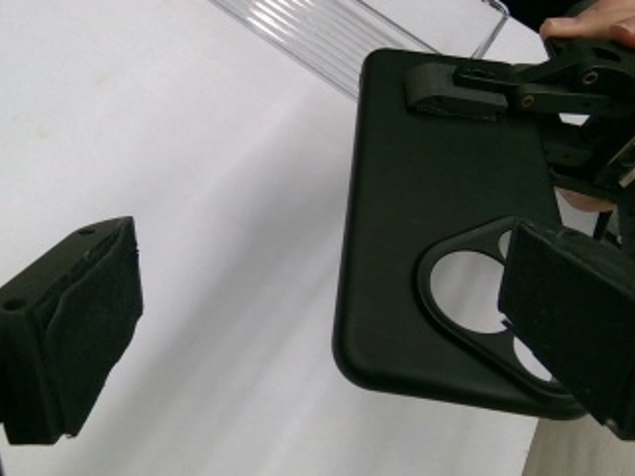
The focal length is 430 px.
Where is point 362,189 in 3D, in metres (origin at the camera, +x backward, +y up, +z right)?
(-0.157, 0.018, 0.016)

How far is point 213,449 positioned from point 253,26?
1.027 feet

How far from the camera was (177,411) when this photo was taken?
0.713ft

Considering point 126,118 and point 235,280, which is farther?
point 126,118

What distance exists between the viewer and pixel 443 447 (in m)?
0.252

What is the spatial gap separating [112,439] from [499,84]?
0.240 m

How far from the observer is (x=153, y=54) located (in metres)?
0.312

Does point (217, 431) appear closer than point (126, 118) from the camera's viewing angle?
Yes

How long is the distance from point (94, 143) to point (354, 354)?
9.04 inches

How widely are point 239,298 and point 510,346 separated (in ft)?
0.529

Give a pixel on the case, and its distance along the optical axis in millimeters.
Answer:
(429, 197), 158 millimeters

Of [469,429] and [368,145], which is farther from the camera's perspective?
[469,429]

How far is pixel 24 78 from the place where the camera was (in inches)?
10.72

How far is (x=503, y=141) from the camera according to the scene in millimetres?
179

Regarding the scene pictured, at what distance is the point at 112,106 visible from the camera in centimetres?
28.3

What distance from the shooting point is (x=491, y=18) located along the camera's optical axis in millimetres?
463

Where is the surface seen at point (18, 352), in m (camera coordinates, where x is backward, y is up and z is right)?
(-0.054, -0.015, -0.039)

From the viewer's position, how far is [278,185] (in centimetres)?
29.5
